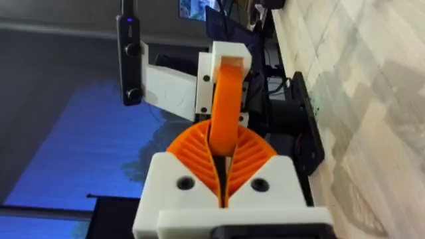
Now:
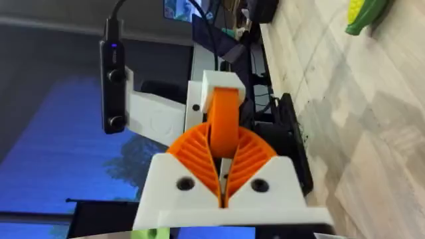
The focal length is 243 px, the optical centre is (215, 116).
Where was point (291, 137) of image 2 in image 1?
[303, 111]
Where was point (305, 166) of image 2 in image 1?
[317, 139]
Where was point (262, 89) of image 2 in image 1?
[276, 80]
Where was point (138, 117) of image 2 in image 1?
[153, 89]
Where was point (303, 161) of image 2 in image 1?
[314, 133]
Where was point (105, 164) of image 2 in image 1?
[123, 162]
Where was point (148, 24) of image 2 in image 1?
[163, 27]
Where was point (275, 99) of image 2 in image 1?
[287, 79]
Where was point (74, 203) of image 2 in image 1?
[95, 199]
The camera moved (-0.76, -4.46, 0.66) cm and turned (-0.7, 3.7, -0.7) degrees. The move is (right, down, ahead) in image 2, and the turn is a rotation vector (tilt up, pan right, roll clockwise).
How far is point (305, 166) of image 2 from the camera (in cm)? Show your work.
In image 1: (317, 139)
Lens distortion: small
With the camera's turn undone = (317, 139) rotated by (0.7, -3.7, 0.7) degrees = (299, 137)
Disparity in y = 137 − 166 = -29 px
Pixels from centre = 137 − 116 = 21 px
Depth = (focal length × move down − pixels from centre × move ahead) / disparity = (243 × (-4.46) − 21 × 0.66) / (-29) = (-1083.78 − 13.86) / (-29) = -1097.64 / (-29) = 37.8 cm
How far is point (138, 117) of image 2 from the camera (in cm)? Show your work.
In image 1: (153, 89)
Lens distortion: small
With the camera's turn undone = (153, 89) rotated by (0.7, -3.7, 0.7) degrees = (136, 85)
Disparity in y = 85 − 117 = -32 px
Pixels from centre = 85 − 116 = -31 px
Depth = (focal length × move down − pixels from centre × move ahead) / disparity = (243 × (-4.46) − (-31) × 0.66) / (-32) = (-1083.78 − (-20.46)) / (-32) = -1063.32 / (-32) = 33.2 cm
